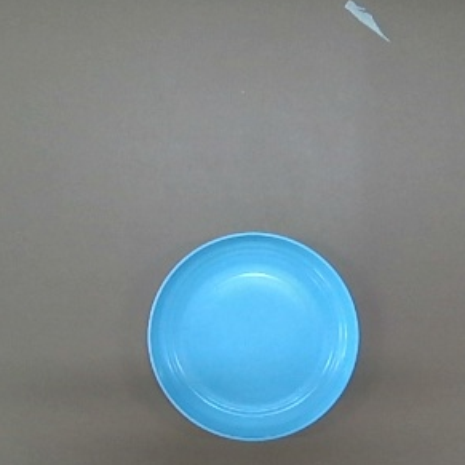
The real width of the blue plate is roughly 197 mm.
